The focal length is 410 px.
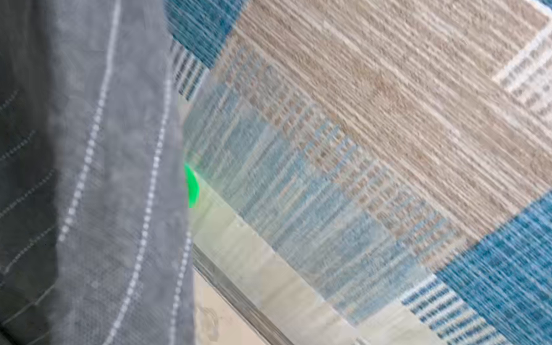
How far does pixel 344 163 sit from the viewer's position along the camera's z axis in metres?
0.590

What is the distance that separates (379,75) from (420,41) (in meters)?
0.050

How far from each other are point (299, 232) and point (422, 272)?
169mm

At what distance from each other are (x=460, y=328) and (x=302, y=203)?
10.09 inches

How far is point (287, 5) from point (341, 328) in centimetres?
44.2

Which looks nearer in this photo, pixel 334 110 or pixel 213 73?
pixel 334 110

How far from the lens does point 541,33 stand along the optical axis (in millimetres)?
485

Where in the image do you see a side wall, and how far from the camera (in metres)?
[411,96], 0.538 metres

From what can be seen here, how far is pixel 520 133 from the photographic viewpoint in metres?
0.514

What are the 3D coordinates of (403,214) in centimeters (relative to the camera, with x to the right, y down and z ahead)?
(15.5, 5.4, 58.1)

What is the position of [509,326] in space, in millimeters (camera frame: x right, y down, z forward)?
(279, 184, 575)

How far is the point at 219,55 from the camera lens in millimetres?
610

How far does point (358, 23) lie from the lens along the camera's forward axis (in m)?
0.536

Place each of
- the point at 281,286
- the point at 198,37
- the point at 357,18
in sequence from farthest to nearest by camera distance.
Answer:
the point at 281,286 → the point at 198,37 → the point at 357,18

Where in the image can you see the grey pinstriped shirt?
(46, 161)

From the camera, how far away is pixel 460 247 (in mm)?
568

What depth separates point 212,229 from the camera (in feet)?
2.312

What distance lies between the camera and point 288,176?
625 millimetres

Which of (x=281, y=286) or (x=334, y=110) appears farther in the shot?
(x=281, y=286)
